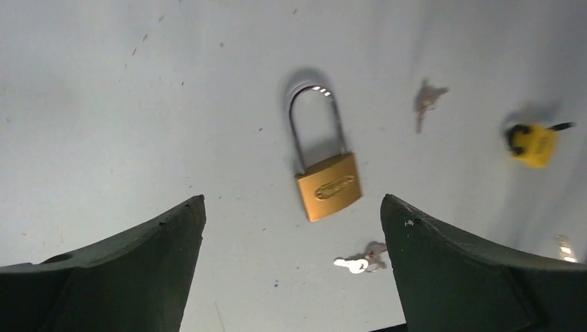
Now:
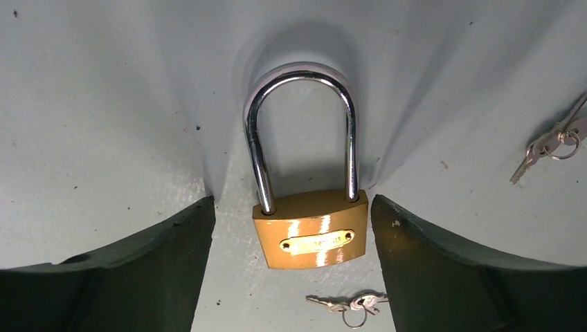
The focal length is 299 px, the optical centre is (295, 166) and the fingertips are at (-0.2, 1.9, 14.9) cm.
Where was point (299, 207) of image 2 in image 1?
[319, 165]
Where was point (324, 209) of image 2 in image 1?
[332, 163]
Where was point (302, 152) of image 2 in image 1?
[314, 134]
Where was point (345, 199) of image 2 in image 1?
[342, 156]
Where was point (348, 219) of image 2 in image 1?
[346, 167]
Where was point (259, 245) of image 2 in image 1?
[301, 203]
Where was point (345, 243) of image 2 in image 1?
[348, 186]
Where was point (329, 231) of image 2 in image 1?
[338, 177]
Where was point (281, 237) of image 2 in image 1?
[313, 189]
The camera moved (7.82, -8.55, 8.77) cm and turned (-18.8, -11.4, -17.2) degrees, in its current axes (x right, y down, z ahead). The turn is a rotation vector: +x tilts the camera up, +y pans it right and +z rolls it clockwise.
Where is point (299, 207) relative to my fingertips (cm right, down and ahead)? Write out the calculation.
Match in image 1: (319, 165)
Lens distortion: small
Without the rotation = (319, 165) rotated by (18.8, 11.4, 17.2) degrees = (398, 80)
Shift in y = 80 − 207 = -127 px
Pixels from centre = 80 − 166 = -86 px
Depth = (focal length × move down − pixels from centre × move ahead) ÷ shift = (299 × (-8.55) − (-86) × 8.77) ÷ (-127) = (-2556.45 − (-754.22)) ÷ (-127) = -1802.23 ÷ (-127) = 14.2 cm
Right of the camera = (x − centre x) × depth ÷ focal length = (299 − 295) × 14.2 ÷ 299 = 0.2 cm
Down from the camera = (y − centre y) × depth ÷ focal length = (207 − 166) × 14.2 ÷ 299 = 1.9 cm
From the fingertips = (right, down, depth) − fingertips = (0.2, 1.9, 14.2) − (-0.2, 1.9, 14.9) = (0.4, 0.0, -0.7) cm
Is that point where the fingertips would close? yes
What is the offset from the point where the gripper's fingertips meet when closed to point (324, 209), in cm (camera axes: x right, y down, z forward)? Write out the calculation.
Match in image 1: (332, 163)
Lens distortion: small
Without the rotation = (332, 163) rotated by (18.8, 11.4, 17.2) degrees = (413, 82)
Shift in y = 82 − 209 = -127 px
Pixels from centre = 82 − 166 = -84 px
Depth = (focal length × move down − pixels from centre × move ahead) ÷ shift = (299 × (-8.55) − (-84) × 8.77) ÷ (-127) = (-2556.45 − (-736.68)) ÷ (-127) = -1819.77 ÷ (-127) = 14.3 cm
Right of the camera = (x − centre x) × depth ÷ focal length = (324 − 295) × 14.3 ÷ 299 = 1.4 cm
Down from the camera = (y − centre y) × depth ÷ focal length = (209 − 166) × 14.3 ÷ 299 = 2.1 cm
From the fingertips = (right, down, depth) − fingertips = (1.4, 2.1, 14.3) − (-0.2, 1.9, 14.9) = (1.6, 0.2, -0.6) cm
Is that point where the fingertips would close? yes
